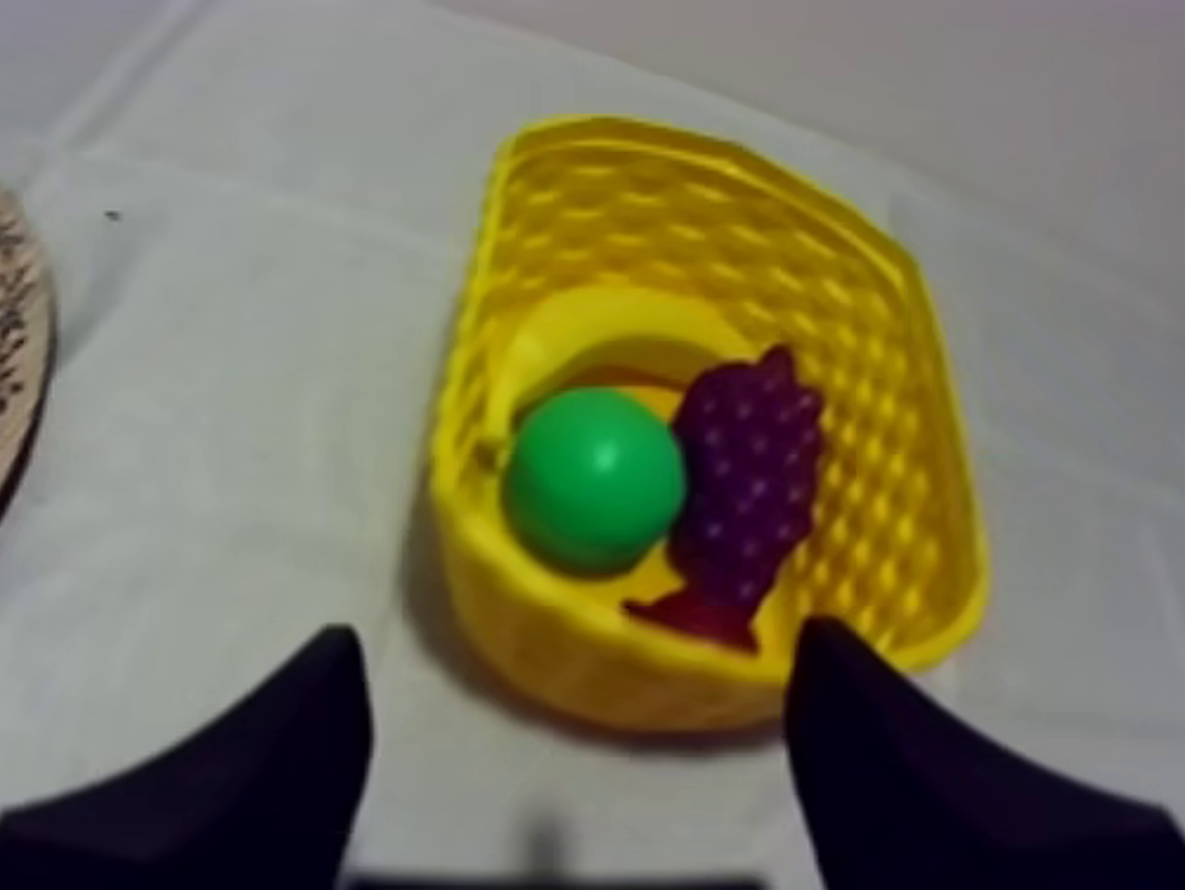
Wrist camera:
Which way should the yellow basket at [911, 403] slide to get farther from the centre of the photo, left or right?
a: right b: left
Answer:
a
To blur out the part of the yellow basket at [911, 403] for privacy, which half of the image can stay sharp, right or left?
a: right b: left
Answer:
b
